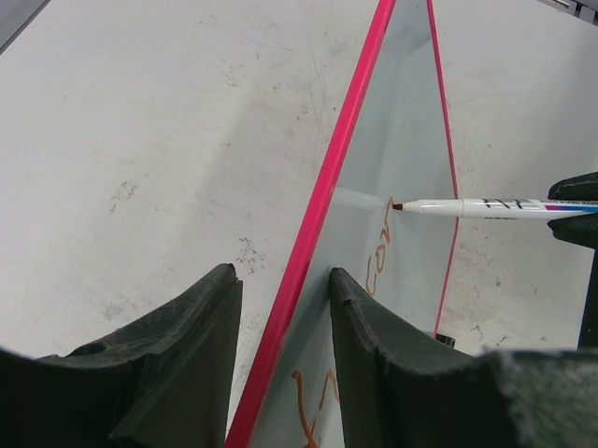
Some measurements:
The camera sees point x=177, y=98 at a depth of four hundred fifty-seven millimetres.
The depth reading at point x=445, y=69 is five hundred fifteen millimetres.
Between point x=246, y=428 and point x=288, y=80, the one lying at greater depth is point x=288, y=80.
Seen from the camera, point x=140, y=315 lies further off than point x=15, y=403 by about three hundred forty millimetres.
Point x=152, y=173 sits four hundred twenty-four millimetres from the camera.
